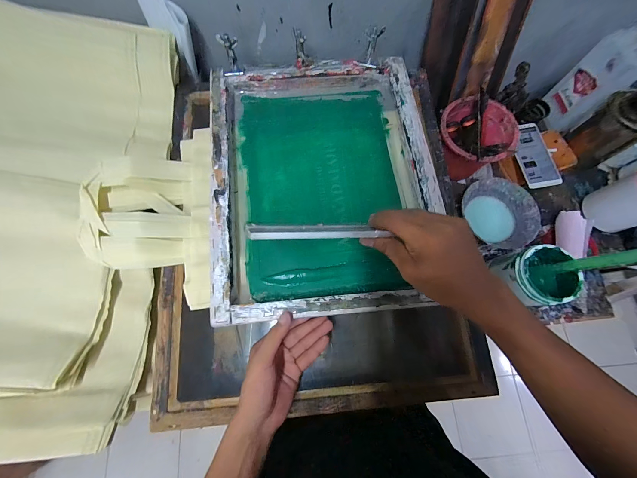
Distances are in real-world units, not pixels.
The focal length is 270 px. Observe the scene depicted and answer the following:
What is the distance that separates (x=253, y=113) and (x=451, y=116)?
0.412 m

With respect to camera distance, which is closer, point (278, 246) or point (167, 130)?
point (278, 246)

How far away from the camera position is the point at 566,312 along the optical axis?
559 millimetres

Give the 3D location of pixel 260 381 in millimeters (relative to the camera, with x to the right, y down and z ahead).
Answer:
(-69, 170, 320)

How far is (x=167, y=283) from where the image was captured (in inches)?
17.09

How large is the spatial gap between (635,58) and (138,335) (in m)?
1.027

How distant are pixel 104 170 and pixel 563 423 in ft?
2.142

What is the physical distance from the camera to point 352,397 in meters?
0.392

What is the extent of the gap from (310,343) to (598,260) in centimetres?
47.8

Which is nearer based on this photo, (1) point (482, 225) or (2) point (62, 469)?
(1) point (482, 225)

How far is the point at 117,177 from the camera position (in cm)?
41.8

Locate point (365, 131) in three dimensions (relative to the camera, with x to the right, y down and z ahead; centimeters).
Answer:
(8.6, -19.4, 48.6)

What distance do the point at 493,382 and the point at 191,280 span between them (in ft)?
1.563

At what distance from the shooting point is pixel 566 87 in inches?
24.83

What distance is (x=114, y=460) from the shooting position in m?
1.187

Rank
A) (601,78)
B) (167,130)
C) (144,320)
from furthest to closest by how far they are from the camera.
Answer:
(601,78), (167,130), (144,320)

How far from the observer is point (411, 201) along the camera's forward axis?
0.454 meters

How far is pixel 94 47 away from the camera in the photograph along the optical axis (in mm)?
473

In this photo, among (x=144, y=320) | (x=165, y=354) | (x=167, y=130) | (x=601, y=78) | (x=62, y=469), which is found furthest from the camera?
(x=62, y=469)

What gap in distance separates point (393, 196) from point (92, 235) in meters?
0.474

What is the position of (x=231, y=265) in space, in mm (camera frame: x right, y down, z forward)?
(-125, 37, 385)

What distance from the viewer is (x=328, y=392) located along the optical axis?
1.294ft

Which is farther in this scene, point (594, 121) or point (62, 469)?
point (62, 469)
